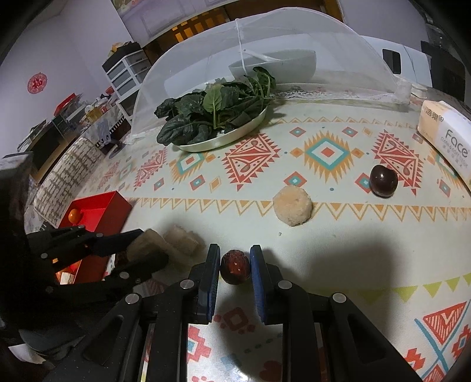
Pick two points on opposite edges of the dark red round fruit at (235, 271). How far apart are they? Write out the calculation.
Physical size: about 2.4 cm
Edge pixels: (235, 249), (235, 285)
Size in pixels = 285 - 249 = 36 px
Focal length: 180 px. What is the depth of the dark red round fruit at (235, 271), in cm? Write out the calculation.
Depth = focal length * physical size / size in pixels = 180 * 2.4 / 36 = 12.0 cm
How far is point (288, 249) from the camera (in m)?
0.129
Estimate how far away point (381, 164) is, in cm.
13.8
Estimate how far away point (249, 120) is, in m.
0.219
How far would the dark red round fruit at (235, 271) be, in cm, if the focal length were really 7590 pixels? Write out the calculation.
Depth = focal length * physical size / size in pixels = 7590 * 2.4 / 36 = 506.0 cm
